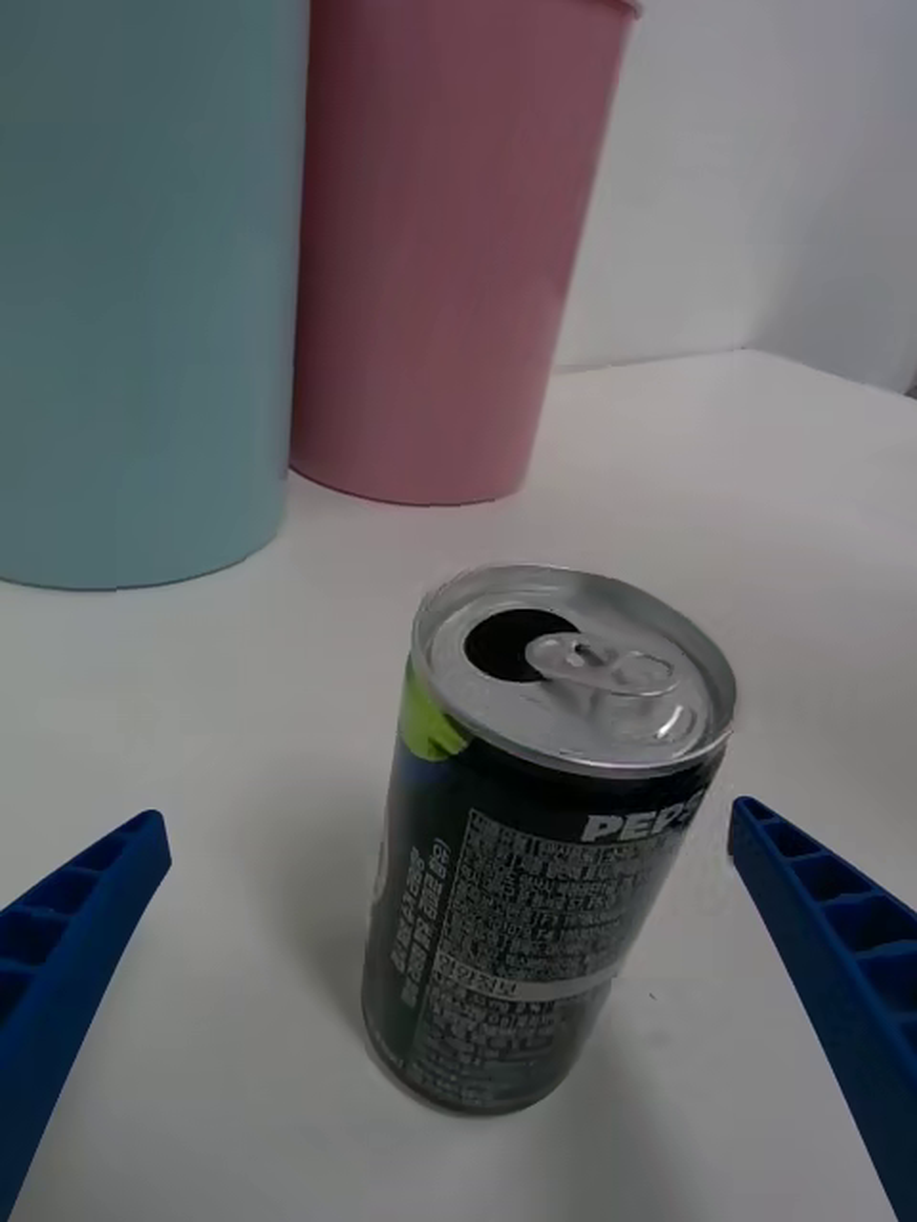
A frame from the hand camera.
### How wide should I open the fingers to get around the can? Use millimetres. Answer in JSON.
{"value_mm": 49}

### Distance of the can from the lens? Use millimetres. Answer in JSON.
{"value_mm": 109}

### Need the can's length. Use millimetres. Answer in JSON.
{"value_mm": 112}

